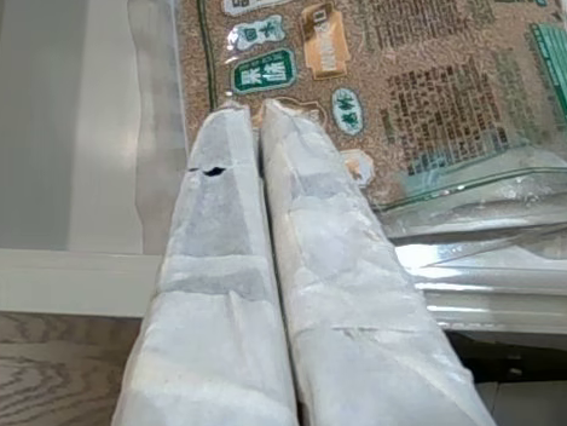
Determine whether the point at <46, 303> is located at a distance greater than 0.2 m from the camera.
yep
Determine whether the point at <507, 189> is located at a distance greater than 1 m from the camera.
nope
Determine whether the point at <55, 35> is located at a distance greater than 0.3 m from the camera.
yep
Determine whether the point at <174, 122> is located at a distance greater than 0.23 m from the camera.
yep
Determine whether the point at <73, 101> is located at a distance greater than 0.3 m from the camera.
yep
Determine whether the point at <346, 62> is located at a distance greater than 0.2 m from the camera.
yep
